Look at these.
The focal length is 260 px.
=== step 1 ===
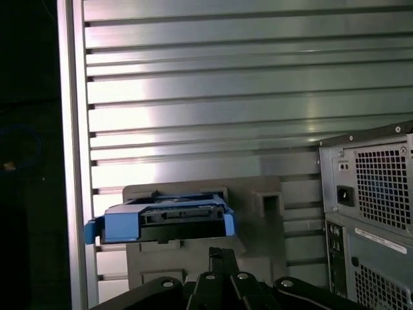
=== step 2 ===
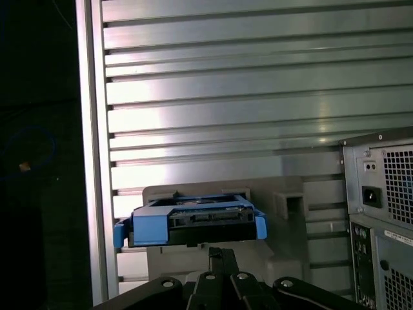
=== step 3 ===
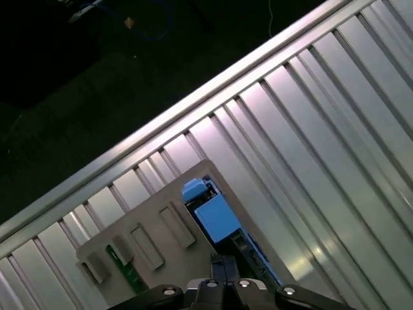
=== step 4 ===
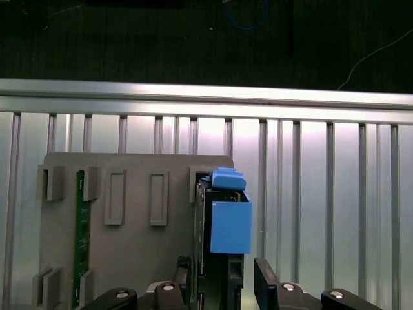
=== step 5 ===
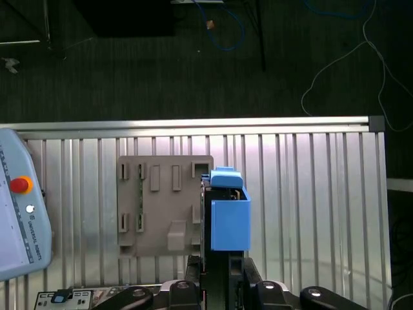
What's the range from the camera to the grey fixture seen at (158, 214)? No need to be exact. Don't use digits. Fifty-five centimetres.
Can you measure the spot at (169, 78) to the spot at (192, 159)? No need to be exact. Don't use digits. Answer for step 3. Ninety centimetres.
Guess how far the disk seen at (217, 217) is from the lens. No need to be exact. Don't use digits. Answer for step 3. Seventeen centimetres.
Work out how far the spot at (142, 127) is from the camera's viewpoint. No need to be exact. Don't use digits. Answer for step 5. Fifty-six centimetres.
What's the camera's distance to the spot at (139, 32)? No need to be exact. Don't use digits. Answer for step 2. Thirty-six centimetres.
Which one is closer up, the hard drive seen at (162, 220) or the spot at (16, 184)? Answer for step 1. The hard drive seen at (162, 220).
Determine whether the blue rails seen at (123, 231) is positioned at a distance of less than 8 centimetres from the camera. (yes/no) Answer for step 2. No.
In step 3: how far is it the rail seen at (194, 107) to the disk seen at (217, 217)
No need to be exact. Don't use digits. Twenty centimetres.
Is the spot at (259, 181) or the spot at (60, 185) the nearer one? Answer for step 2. The spot at (259, 181).
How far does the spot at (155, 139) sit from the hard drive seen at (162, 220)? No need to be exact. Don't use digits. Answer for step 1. Eighteen centimetres.
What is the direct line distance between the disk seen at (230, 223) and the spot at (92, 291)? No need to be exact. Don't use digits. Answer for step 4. Twenty-two centimetres.
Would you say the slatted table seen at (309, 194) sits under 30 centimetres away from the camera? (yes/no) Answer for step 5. No.
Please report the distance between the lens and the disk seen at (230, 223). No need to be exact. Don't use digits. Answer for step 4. Thirteen centimetres.
